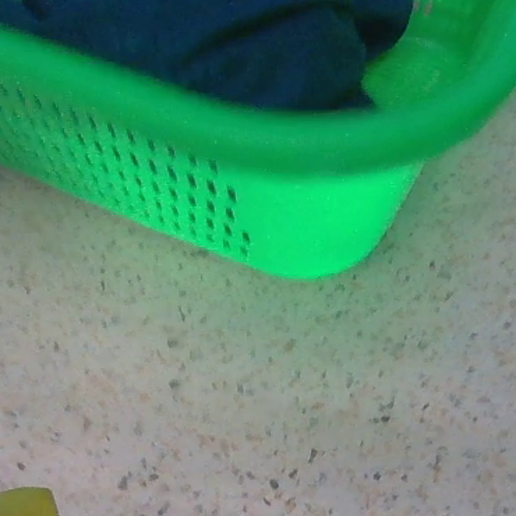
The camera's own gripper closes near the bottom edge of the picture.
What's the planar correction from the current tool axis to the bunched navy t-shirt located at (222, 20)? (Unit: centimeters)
left 3.9 cm; up 8.1 cm

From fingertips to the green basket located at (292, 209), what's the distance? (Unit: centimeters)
9.7 cm

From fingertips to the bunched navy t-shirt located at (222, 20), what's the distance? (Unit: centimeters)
19.0 cm

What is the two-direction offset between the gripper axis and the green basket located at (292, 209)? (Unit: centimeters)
left 1.0 cm; up 2.7 cm

